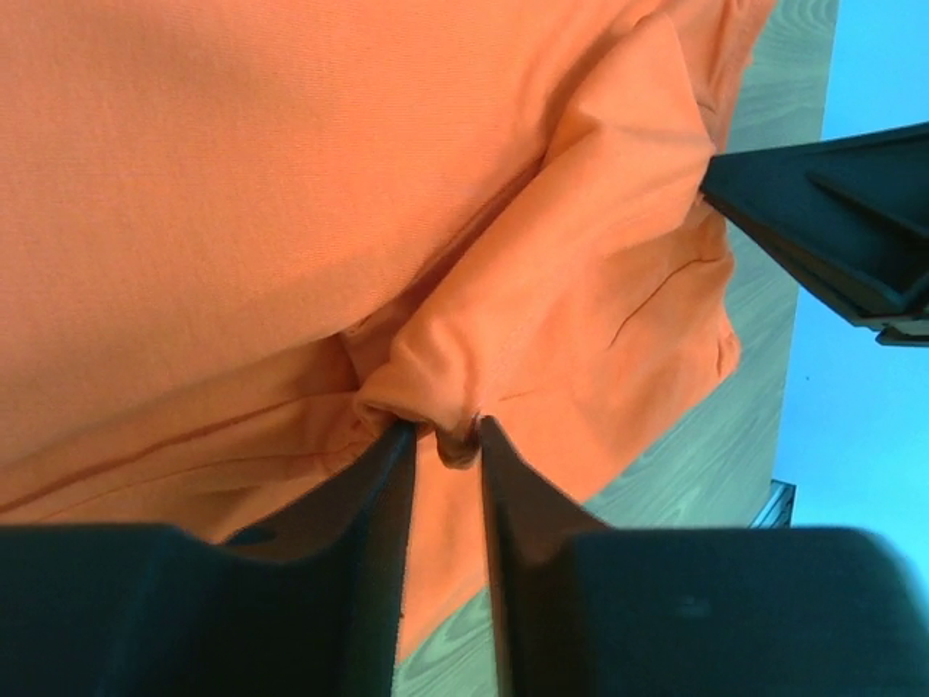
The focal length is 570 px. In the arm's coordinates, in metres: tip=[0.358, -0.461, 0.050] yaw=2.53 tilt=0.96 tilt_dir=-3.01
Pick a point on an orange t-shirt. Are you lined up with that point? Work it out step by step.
Orange t-shirt: at (298, 224)
Spot straight below the gripper: (444, 427)
Gap right in the picture: about -0.027 m
Gap up in the picture: about 0.053 m
Picture right, in the arm's axes = (cos(yaw), sin(yaw)) = (cos(2.53), sin(2.53)) = (-0.819, 0.574)
Picture up, in the arm's axes = (-sin(yaw), cos(yaw)) = (-0.574, -0.819)
Move = gap right * picture right + gap up * picture up = -0.027 * (-0.819, 0.574) + 0.053 * (-0.574, -0.819) = (-0.008, -0.059) m
Goal = tip + move = (0.358, -0.461) + (-0.008, -0.059) = (0.350, -0.520) m
Length of the move = sqrt((-0.008)^2 + (-0.059)^2) = 0.060 m
Lined up (within 0.02 m)? 0.060 >= 0.02, so no
